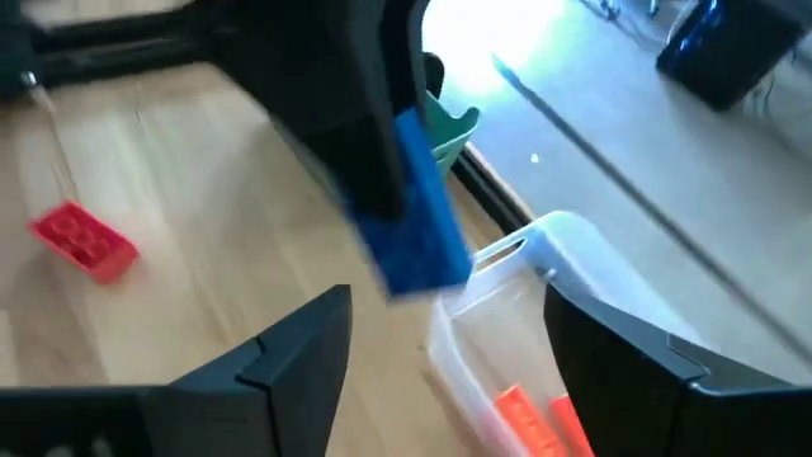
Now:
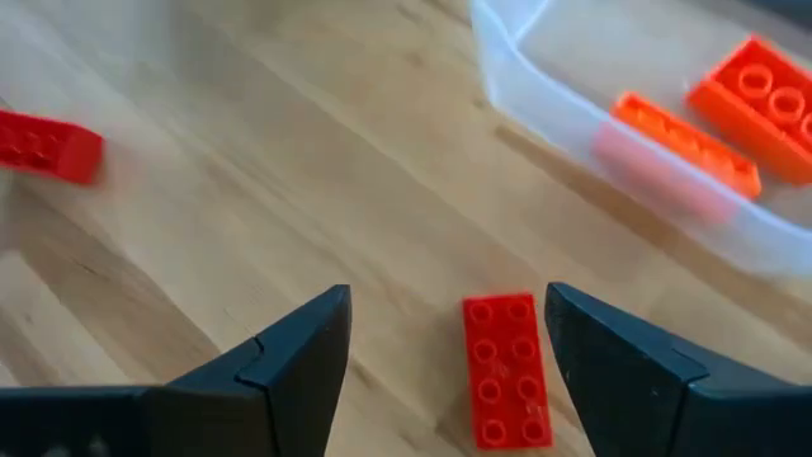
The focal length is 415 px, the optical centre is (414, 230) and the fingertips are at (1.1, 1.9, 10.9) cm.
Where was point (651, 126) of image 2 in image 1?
[518, 418]
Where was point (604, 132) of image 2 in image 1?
[488, 412]
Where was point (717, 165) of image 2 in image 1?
out of view
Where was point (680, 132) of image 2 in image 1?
[537, 429]
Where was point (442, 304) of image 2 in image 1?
out of view
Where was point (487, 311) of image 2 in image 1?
out of view
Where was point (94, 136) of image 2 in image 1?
[134, 253]
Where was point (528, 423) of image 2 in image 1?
out of view
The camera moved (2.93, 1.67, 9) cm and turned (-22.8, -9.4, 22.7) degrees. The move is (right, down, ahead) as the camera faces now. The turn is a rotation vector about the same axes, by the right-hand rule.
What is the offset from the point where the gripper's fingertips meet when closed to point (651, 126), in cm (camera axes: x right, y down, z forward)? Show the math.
Same point in image 1: (518, 418)
Lens distortion: small
Corrected for the turn = (518, 418) rotated by (22.8, 9.4, -22.7) degrees = (616, 185)
Shift in y = 185 - 126 = 59 px
Pixels from centre = 185 - 230 = -45 px
Depth = (focal length · move down - pixels from centre · move ahead) / shift = (415 · 1.67 - (-45) · 9) / 59 = (693.05 - (-405)) / 59 = 1098.05 / 59 = 18.6 cm
Right of the camera ≈ 10.8 cm
Down from the camera ≈ -4.7 cm
From the fingertips = (right, down, depth) - fingertips = (10.8, -4.7, 18.6) - (1.1, 1.9, 10.9) = (9.7, -6.6, 7.7) cm
If I closed now, would that point be between the fingertips? no
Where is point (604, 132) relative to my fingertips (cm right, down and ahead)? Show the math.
Same point in image 1: (488, 412)
Lens distortion: small
Corrected for the turn = (488, 412) rotated by (22.8, 9.4, -22.7) degrees = (584, 191)
Shift in y = 191 - 132 = 59 px
Pixels from centre = 191 - 230 = -39 px
Depth = (focal length · move down - pixels from centre · move ahead) / shift = (415 · 1.67 - (-39) · 9) / 59 = (693.05 - (-351)) / 59 = 1044.05 / 59 = 17.7 cm
Right of the camera = (x - centre x) · depth / focal length = (604 - 414) · 17.7 / 415 = 8.1 cm
Down from the camera = (y - centre y) · depth / focal length = (132 - 230) · 17.7 / 415 = -4.2 cm
From the fingertips = (right, down, depth) - fingertips = (8.1, -4.2, 17.7) - (1.1, 1.9, 10.9) = (7.0, -6.1, 6.8) cm
If I closed now, would that point be between the fingertips? no
